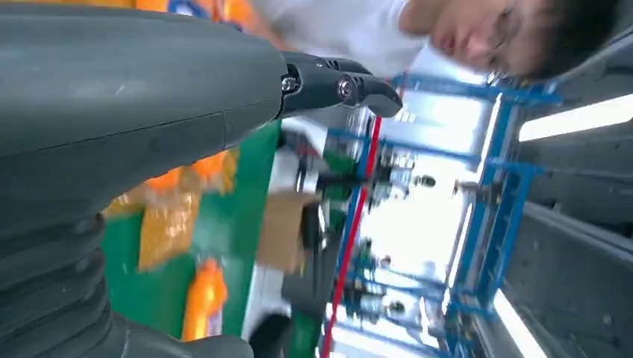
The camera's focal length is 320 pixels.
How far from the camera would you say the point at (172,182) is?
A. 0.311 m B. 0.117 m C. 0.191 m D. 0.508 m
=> D
